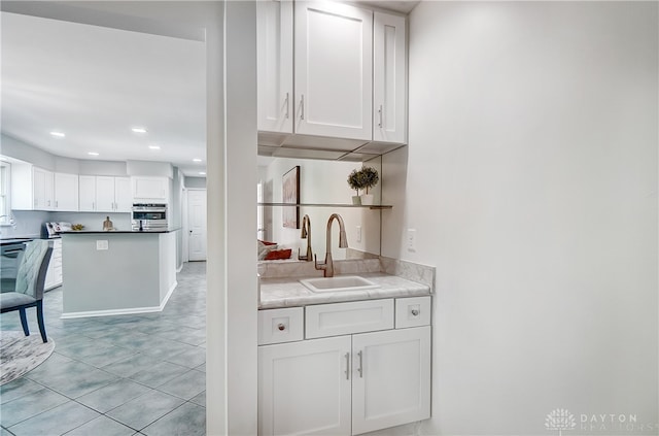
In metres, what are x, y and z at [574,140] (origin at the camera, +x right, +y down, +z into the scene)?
(0.83, -0.26, 1.09)

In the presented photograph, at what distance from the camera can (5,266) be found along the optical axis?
3.64m

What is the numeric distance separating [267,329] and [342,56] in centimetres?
155

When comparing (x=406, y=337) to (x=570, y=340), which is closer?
(x=570, y=340)

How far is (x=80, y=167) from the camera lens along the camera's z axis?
22.2 feet

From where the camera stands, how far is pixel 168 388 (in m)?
2.40

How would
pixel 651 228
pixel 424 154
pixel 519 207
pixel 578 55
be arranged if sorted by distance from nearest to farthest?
1. pixel 651 228
2. pixel 578 55
3. pixel 519 207
4. pixel 424 154

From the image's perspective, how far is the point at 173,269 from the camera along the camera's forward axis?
5.96 m

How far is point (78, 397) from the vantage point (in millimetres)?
2268

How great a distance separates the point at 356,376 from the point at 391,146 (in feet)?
4.52

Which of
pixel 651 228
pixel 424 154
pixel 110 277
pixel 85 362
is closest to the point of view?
pixel 651 228

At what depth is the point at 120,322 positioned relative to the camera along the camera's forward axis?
3932mm

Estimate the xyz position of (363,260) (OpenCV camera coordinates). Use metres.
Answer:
(0.24, 0.30, 2.26)

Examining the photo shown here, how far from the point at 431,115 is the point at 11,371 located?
3.74 m

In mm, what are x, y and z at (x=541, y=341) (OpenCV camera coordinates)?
(792, 463, 1204)

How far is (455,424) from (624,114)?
151 cm

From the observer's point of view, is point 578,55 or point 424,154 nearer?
point 578,55

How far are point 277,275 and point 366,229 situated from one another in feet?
2.45

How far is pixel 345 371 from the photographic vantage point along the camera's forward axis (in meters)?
1.62

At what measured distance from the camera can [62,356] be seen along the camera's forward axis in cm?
295

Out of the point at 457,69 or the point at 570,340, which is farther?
the point at 457,69

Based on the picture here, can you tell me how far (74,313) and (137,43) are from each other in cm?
354

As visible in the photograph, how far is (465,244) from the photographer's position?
1.55 m
